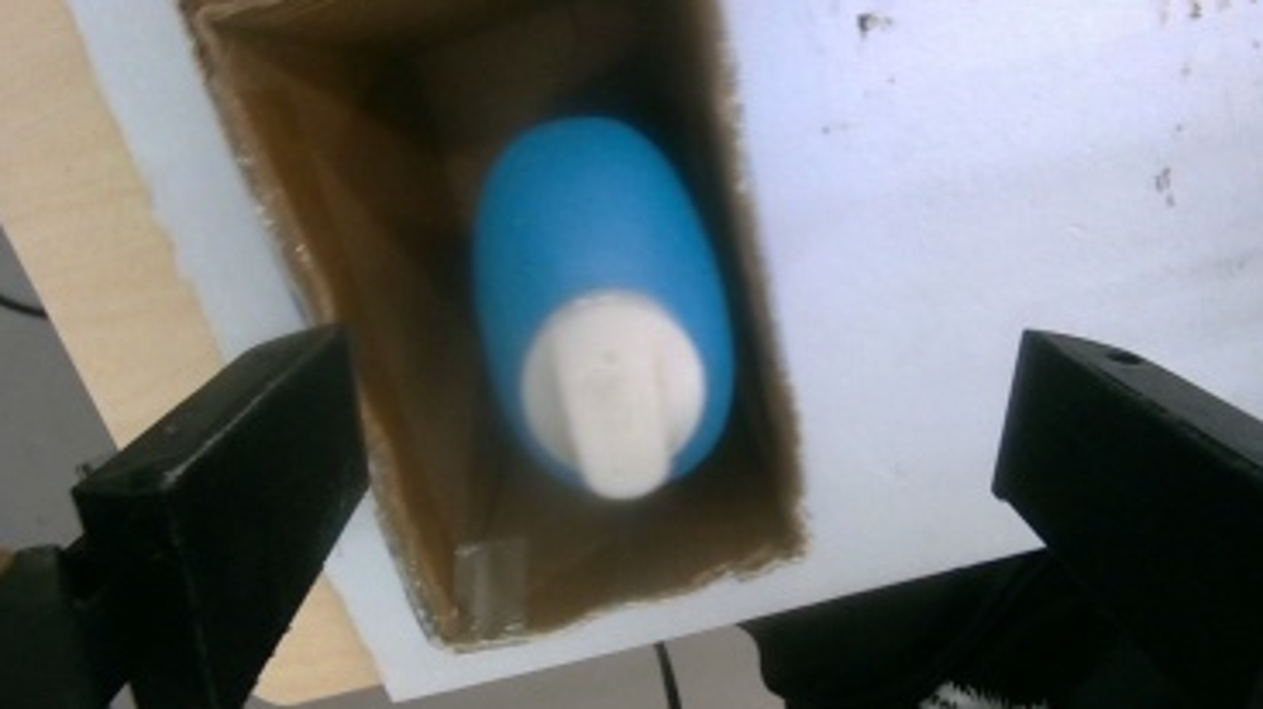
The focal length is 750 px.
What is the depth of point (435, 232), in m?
0.266
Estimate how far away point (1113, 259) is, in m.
0.318
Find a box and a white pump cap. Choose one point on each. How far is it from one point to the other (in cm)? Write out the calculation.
Box: pixel (376, 139), depth: about 22.8 cm
White pump cap: pixel (614, 380), depth: about 13.0 cm
Offset across the image: about 9.9 cm
Depth offset = 22.8 - 13.0 = 9.8 cm
Straight-line distance = sqrt(offset across the image^2 + depth offset^2) = sqrt(9.9^2 + 9.8^2) = 13.9 cm
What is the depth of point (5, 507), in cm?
110.0
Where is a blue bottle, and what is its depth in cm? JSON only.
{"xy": [597, 277], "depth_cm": 14.7}
